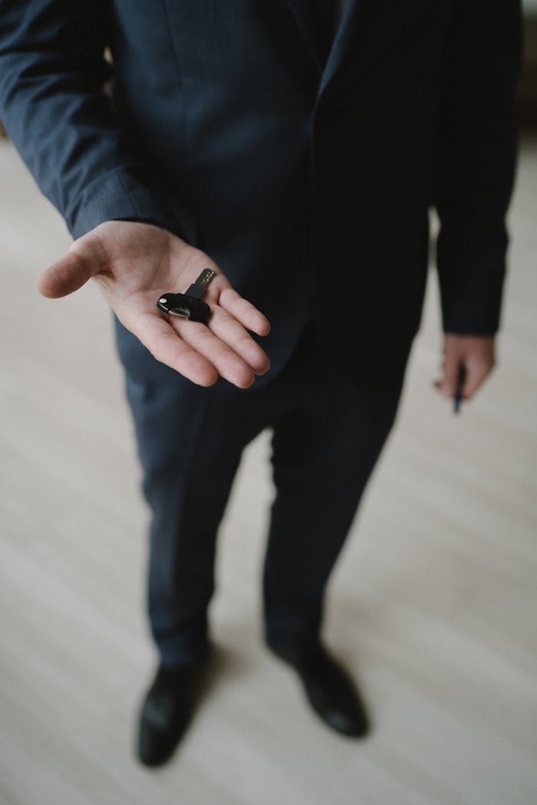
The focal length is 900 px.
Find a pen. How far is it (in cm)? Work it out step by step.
Pixel: (459, 389)
Edges: (456, 413), (462, 365)
Size in pixels = √((462 − 456)² + (413 − 365)²) = 48 px
Physical size ≈ 7.3 cm
Distance from the camera = focal length × physical size / size in pixels = 900 × 7.3 / 48 = 136.9 cm
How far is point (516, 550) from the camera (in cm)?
174.0
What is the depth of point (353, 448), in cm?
123.5
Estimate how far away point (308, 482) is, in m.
1.30
